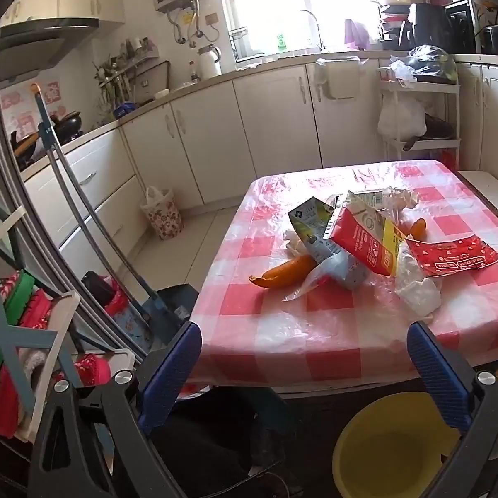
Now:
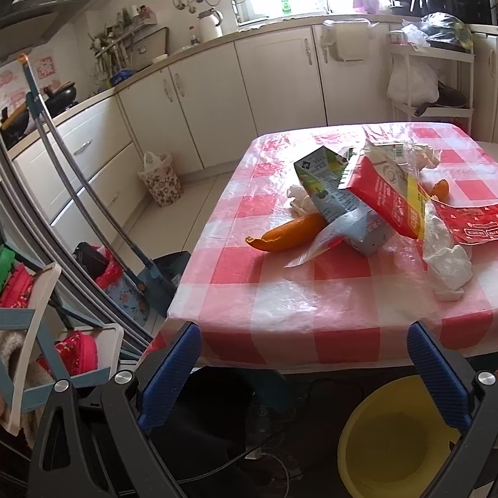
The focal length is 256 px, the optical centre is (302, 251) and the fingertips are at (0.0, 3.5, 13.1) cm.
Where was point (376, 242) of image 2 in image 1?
[357, 279]
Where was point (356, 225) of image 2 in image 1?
[339, 266]
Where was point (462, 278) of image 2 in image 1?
[431, 305]
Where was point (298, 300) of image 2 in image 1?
[293, 328]
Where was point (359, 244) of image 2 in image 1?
[343, 281]
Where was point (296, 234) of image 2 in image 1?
[291, 273]
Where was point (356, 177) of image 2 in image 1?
[337, 228]
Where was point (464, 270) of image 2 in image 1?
[433, 299]
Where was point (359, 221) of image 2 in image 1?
[342, 262]
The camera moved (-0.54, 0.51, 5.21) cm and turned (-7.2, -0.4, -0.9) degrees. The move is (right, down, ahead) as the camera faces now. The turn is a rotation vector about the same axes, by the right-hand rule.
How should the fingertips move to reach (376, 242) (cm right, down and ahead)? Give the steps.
Match in image 1: (357, 279)
Lens distortion: small
Corrected for the turn = (357, 279) rotated by (7.2, 0.4, 0.9) degrees = (358, 248)
Shift in x = 358 - 376 = -18 px
Pixels from centre = 358 - 302 = 56 px
Depth = (focal length · move right - pixels from centre · move ahead) / shift = (256 · (-0.54) - 56 · 5.21) / (-18) = (-138.24 - 291.76) / (-18) = -430 / (-18) = 23.9 cm
Right of the camera ≈ 7.1 cm
Down from the camera ≈ -0.9 cm
Offset = (right, down, depth) - fingertips = (7.1, -0.9, 23.9) - (0.0, 3.5, 13.1) = (7.1, -4.4, 10.8) cm
Between the fingers? no
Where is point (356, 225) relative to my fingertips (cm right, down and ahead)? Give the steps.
Match in image 1: (339, 266)
Lens distortion: small
Corrected for the turn = (339, 266) rotated by (7.2, 0.4, 0.9) degrees = (341, 234)
Shift in x = 341 - 356 = -15 px
Pixels from centre = 341 - 302 = 39 px
Depth = (focal length · move right - pixels from centre · move ahead) / shift = (256 · (-0.54) - 39 · 5.21) / (-15) = (-138.24 - 203.19) / (-15) = -341.43 / (-15) = 22.8 cm
Right of the camera = (x - centre x) · depth / focal length = (356 - 302) · 22.8 / 256 = 4.8 cm
Down from the camera = (y - centre y) · depth / focal length = (225 - 251) · 22.8 / 256 = -2.3 cm
Offset = (right, down, depth) - fingertips = (4.8, -2.3, 22.8) - (0.0, 3.5, 13.1) = (4.8, -5.8, 9.7) cm
Between the fingers? no
